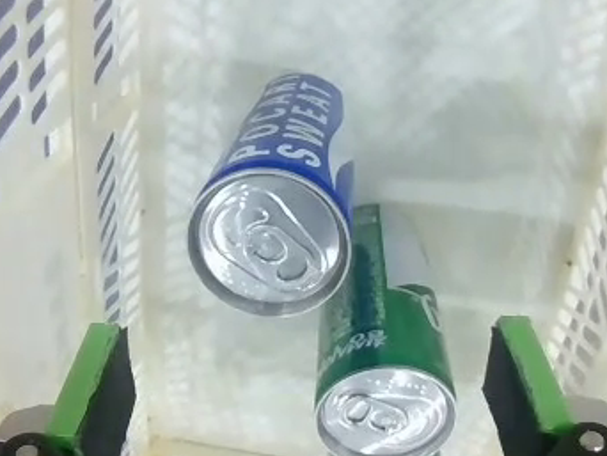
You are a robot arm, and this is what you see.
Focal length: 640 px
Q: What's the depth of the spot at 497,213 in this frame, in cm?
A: 33cm
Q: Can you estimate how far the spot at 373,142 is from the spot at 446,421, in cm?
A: 14cm
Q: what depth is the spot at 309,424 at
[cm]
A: 40cm
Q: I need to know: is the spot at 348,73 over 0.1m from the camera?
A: Yes
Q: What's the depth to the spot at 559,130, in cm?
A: 30cm
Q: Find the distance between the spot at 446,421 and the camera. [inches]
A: 9in
